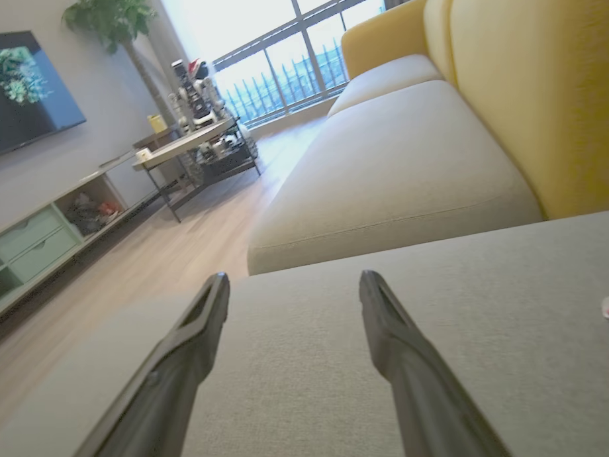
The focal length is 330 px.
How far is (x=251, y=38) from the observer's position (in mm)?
3659

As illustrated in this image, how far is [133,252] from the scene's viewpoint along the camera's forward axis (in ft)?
6.911

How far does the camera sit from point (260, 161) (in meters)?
2.824

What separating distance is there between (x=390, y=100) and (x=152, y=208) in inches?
96.00

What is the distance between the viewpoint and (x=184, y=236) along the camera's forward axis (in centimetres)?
200.4

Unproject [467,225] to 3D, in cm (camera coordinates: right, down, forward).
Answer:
(27.1, -0.5, 56.0)

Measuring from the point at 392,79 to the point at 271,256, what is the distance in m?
1.431

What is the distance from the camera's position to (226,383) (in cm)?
33.8

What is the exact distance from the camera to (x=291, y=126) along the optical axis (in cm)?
368.8

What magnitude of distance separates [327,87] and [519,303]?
3846 millimetres

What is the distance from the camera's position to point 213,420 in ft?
1.001

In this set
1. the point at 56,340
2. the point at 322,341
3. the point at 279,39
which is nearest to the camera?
the point at 322,341

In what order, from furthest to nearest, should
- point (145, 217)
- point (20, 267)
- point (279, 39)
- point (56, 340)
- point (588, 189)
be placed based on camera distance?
point (279, 39)
point (145, 217)
point (20, 267)
point (56, 340)
point (588, 189)

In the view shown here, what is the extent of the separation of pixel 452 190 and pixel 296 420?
0.467m

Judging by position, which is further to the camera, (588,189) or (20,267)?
(20,267)

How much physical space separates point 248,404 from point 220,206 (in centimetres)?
200.0

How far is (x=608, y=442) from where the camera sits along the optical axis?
0.634ft

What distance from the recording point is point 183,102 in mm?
2894

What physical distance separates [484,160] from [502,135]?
5.13 inches

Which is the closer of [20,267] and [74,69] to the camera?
[20,267]

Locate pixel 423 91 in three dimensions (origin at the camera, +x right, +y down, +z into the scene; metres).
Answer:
(0.446, -0.513, 1.240)

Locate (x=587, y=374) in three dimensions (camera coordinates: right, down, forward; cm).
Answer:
(19.4, 10.0, 22.8)

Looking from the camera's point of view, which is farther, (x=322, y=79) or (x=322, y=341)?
(x=322, y=79)
